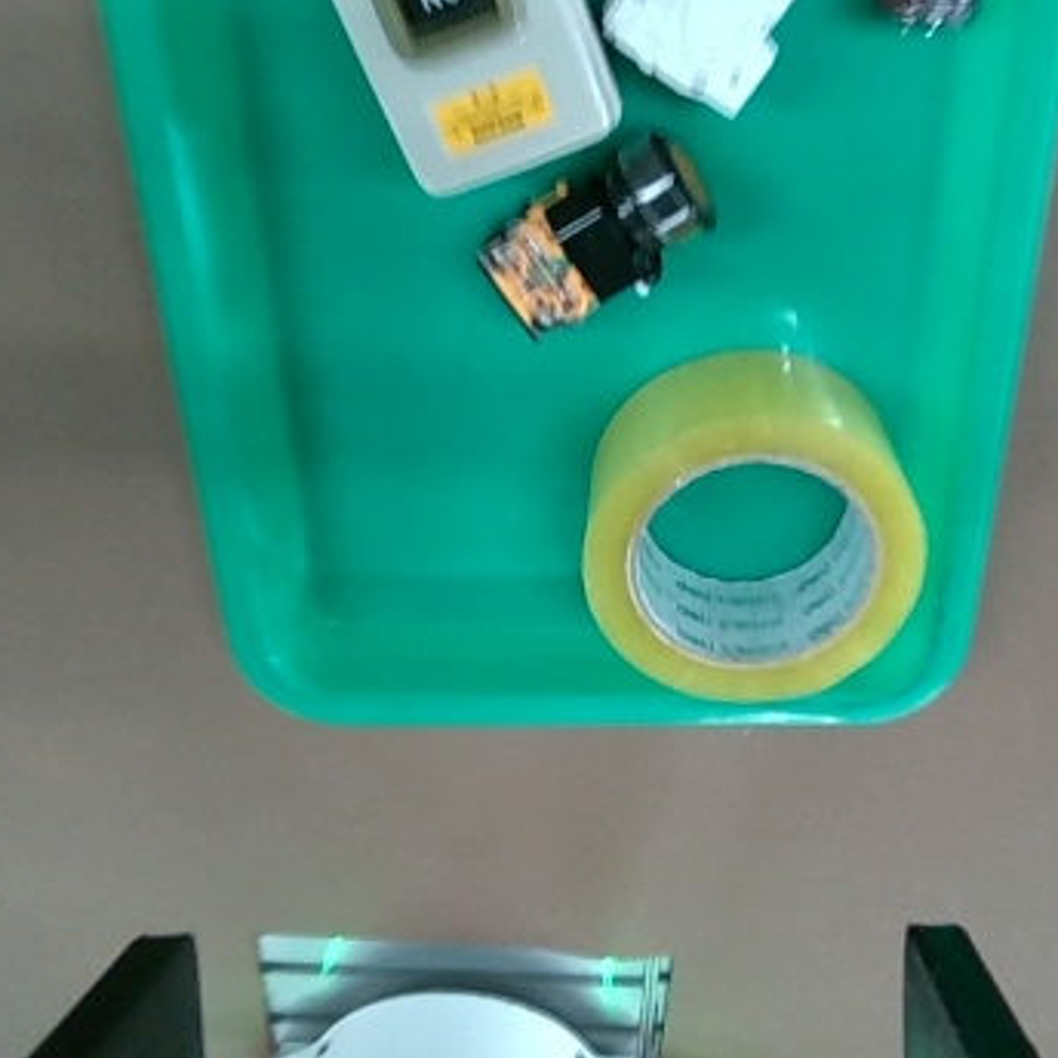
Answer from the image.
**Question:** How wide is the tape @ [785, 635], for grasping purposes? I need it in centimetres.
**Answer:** about 10.6 centimetres

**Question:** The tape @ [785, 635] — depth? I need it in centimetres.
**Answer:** about 41.4 centimetres

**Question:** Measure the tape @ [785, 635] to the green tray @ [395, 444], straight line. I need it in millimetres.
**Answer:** about 151 millimetres

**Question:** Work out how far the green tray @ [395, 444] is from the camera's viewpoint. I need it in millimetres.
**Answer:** about 416 millimetres

